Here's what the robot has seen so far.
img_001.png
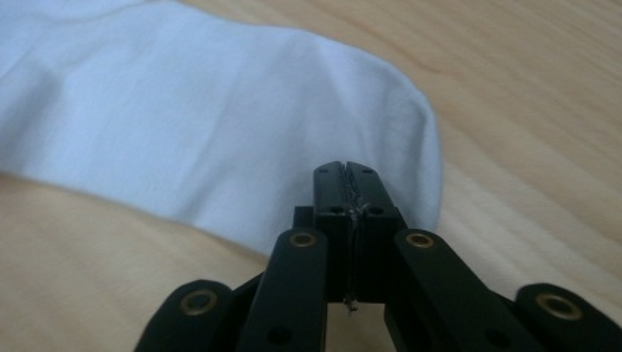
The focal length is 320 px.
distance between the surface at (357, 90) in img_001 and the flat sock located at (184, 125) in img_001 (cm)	6.2
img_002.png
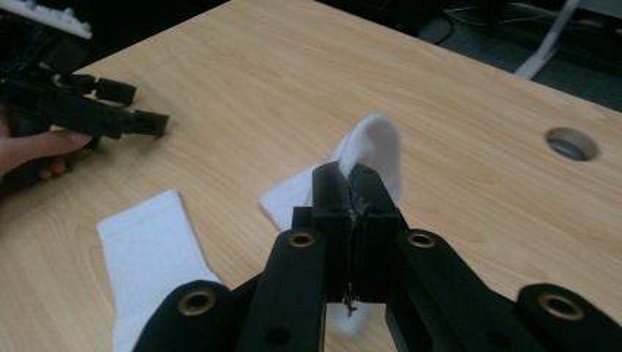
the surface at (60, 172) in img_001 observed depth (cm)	11.3
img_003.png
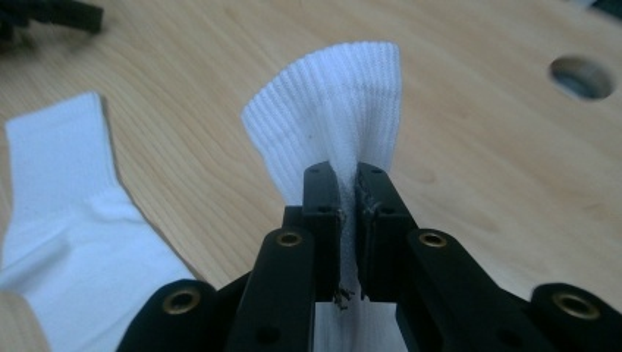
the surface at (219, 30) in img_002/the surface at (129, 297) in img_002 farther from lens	surface at (219, 30) in img_002
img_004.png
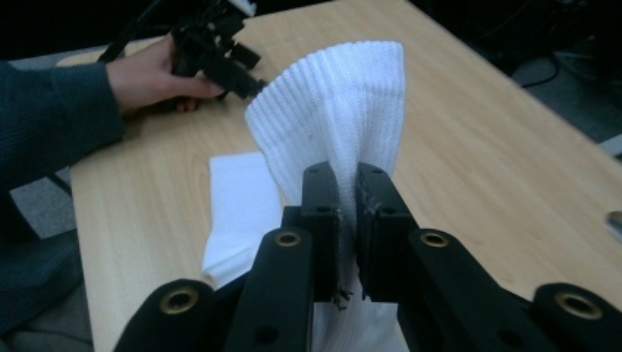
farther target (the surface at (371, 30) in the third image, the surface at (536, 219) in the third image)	surface at (371, 30) in the third image
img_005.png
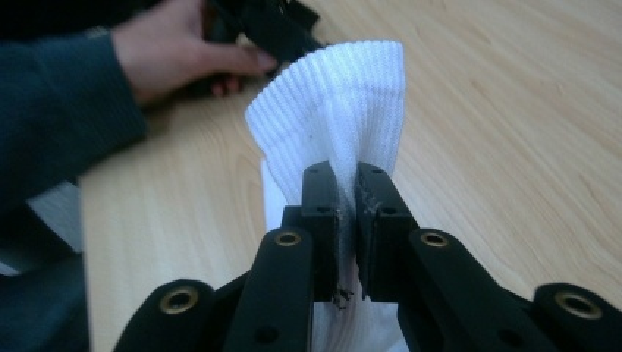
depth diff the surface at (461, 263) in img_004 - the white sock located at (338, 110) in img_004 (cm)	-4.1
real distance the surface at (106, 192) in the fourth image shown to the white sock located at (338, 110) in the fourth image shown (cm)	31.7
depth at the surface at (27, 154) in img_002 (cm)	26.9
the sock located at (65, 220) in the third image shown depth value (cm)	21.6
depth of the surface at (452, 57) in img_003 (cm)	28.2
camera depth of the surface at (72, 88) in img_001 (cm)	12.1
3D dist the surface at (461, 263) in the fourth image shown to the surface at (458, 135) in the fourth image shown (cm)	39.3
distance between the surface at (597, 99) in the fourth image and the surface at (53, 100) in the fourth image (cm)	198.8
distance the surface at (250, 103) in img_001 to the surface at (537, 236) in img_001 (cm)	11.5
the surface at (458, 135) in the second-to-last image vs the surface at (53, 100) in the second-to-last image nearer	surface at (53, 100) in the second-to-last image
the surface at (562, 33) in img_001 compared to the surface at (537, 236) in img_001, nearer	surface at (537, 236) in img_001
